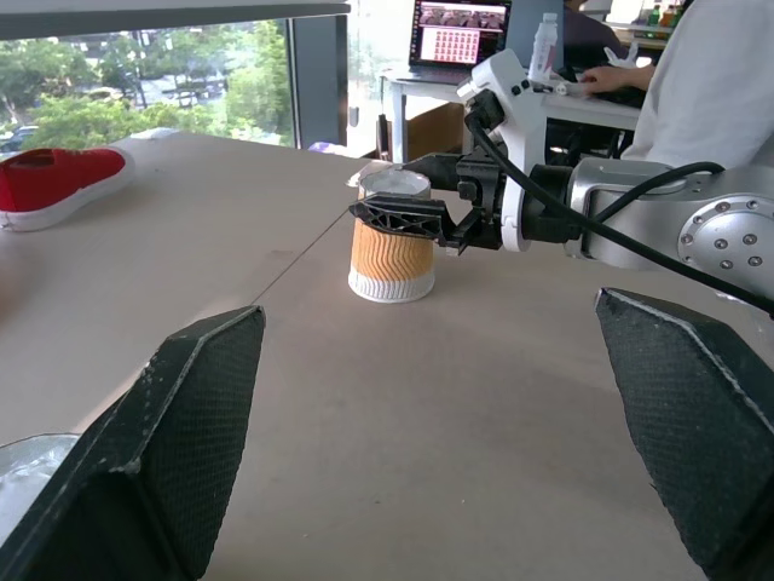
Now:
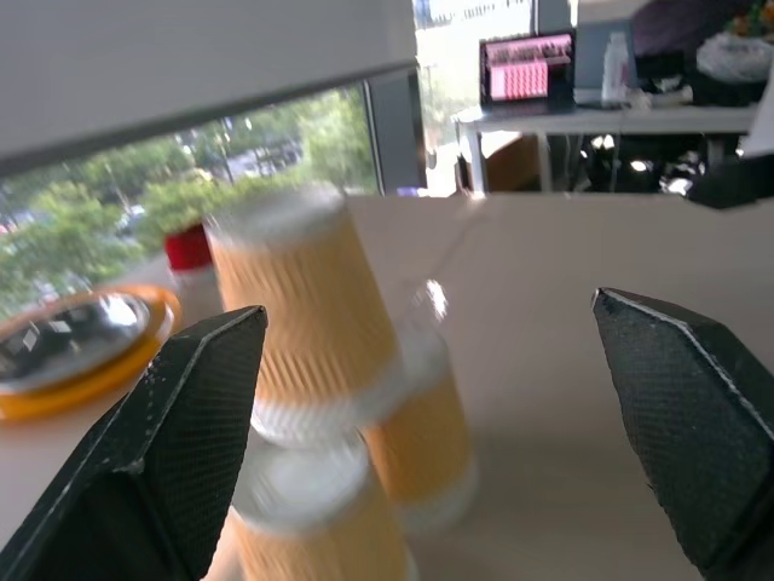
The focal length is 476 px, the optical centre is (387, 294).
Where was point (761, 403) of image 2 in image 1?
on the gripper
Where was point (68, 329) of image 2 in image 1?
out of view
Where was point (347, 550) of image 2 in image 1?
out of view
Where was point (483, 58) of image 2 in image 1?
[416, 15]
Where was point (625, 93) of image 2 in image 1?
[550, 77]
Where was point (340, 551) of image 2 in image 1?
out of view
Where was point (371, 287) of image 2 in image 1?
moved
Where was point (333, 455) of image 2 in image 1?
hidden
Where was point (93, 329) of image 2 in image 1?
out of view
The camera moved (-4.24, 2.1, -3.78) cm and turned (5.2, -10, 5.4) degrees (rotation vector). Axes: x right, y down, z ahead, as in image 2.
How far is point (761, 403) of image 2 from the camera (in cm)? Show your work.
Match in image 1: it moves with the camera, so can't triangulate
Depth ≈ 6.0 cm
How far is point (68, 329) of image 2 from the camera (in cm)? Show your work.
Match in image 1: out of view, so can't triangulate
Depth ≈ 46.0 cm
